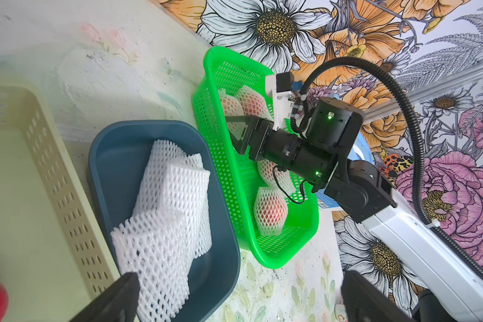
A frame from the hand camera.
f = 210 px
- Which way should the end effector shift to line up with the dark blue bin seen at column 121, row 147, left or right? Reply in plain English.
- For alignment with the dark blue bin seen at column 121, row 147, the direction of travel is left.
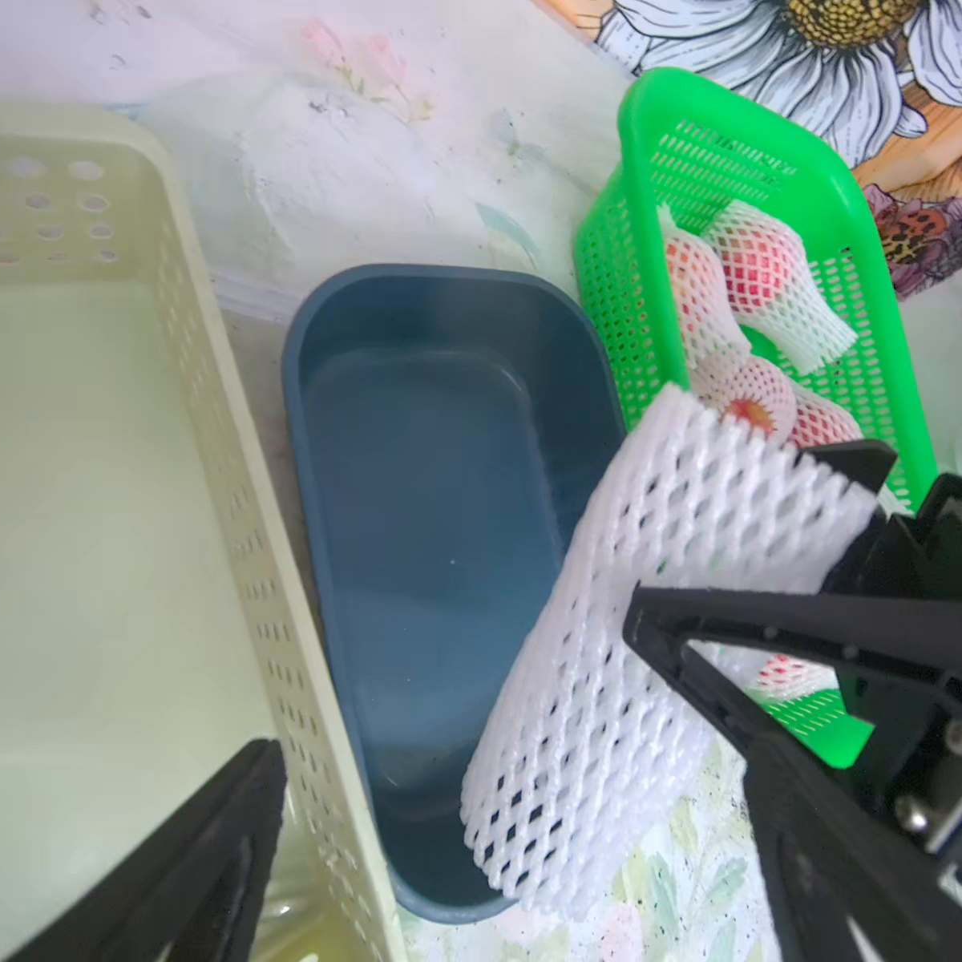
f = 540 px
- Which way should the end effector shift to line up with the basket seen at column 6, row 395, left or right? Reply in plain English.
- For alignment with the basket seen at column 6, row 395, the direction of travel is left.
